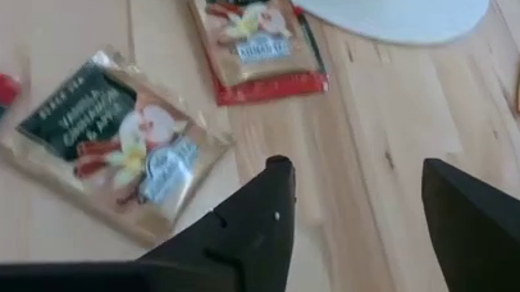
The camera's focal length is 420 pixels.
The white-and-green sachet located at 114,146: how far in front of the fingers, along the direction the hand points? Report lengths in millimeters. In the gripper's forward direction, the gap from the tips to the white-and-green sachet located at 114,146 measures 68 mm.
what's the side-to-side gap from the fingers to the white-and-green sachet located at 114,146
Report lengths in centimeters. For the fingers to line up with the white-and-green sachet located at 114,146, the hand should shift 10.1 cm left.
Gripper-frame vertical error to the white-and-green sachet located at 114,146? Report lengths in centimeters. The up/down offset of the white-and-green sachet located at 114,146 from the tool axis, in the gripper's own frame, is 2.7 cm down.
